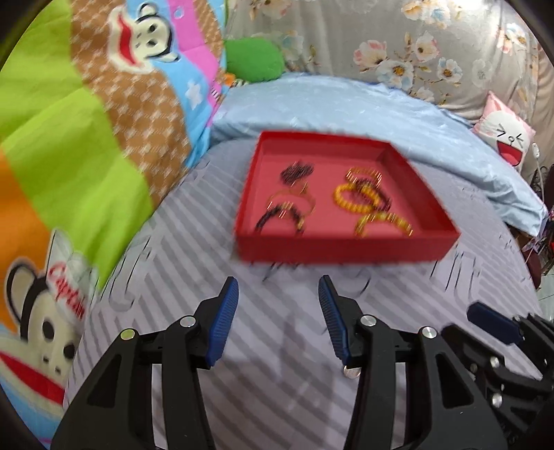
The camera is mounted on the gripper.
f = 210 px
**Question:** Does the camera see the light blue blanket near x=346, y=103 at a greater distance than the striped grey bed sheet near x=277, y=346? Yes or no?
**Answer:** Yes

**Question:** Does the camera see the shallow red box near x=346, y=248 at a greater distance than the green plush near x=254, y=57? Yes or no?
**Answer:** No

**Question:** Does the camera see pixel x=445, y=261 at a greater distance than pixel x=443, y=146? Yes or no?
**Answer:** No

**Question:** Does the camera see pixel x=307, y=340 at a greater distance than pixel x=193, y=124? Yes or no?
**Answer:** No

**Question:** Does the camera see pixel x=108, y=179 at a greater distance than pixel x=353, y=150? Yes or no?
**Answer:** No

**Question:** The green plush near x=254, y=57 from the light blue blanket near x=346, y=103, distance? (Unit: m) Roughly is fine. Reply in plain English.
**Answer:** I'd say 0.52 m.

